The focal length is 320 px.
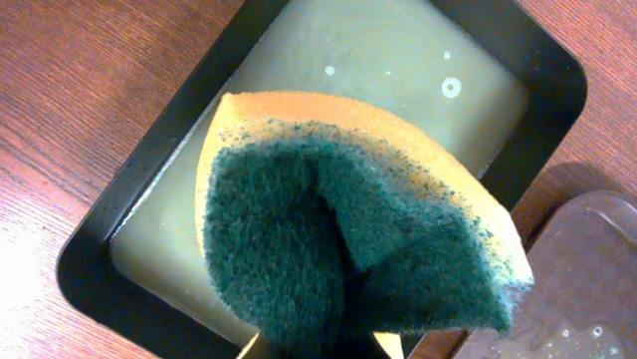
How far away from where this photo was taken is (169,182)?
7.86 inches

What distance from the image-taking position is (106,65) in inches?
7.69

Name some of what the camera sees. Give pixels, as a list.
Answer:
- folded sponge (348, 229)

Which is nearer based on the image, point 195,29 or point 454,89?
point 195,29

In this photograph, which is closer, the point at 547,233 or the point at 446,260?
the point at 446,260

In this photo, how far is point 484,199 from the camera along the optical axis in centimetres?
6.3

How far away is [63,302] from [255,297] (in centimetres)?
20.8

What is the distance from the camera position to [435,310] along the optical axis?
6.6cm

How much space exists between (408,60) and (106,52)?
0.190 metres

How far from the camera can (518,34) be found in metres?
0.195

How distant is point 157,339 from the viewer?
181 millimetres

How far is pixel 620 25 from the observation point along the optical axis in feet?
0.786

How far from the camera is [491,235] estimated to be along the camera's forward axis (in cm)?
6.1

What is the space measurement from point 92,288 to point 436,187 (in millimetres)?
196

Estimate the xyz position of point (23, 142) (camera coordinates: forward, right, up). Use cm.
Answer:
(19.2, -17.8, 2.3)

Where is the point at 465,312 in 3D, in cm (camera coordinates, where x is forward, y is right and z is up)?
(6.4, 2.9, -2.6)

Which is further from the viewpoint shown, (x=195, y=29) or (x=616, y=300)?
(x=616, y=300)

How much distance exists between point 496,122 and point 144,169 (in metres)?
0.229
